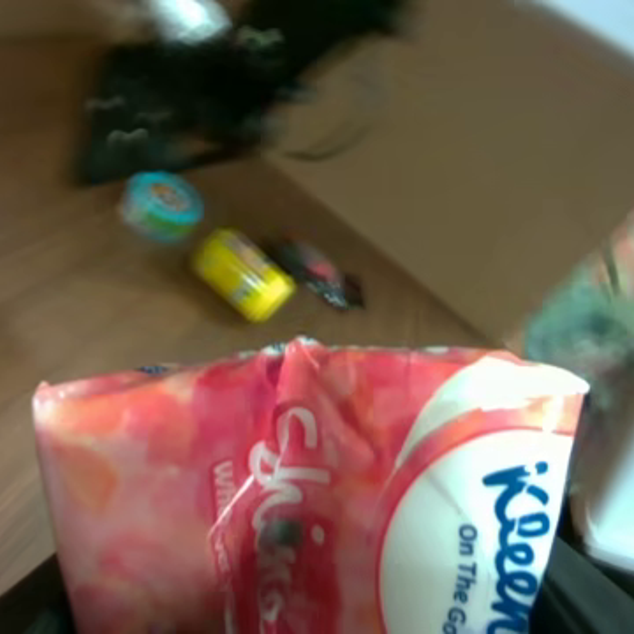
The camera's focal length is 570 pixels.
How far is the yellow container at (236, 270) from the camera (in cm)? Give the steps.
Physical size ≈ 9.7 cm
Opposite edges: (205, 242), (279, 307)
Size in pixels = √((279 − 205)² + (307 − 242)²) = 98 px
Distance from the camera = focal length × physical size / size in pixels = 570 × 9.7 / 98 = 56.4 cm
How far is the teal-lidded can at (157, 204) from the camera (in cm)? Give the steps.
Physical size ≈ 7.6 cm
Opposite edges: (127, 189), (197, 224)
Size in pixels = √((197 − 127)² + (224 − 189)²) = 78 px
Distance from the camera = focal length × physical size / size in pixels = 570 × 7.6 / 78 = 55.5 cm
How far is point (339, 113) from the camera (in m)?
0.842
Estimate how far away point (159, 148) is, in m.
0.306
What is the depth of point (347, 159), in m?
0.868
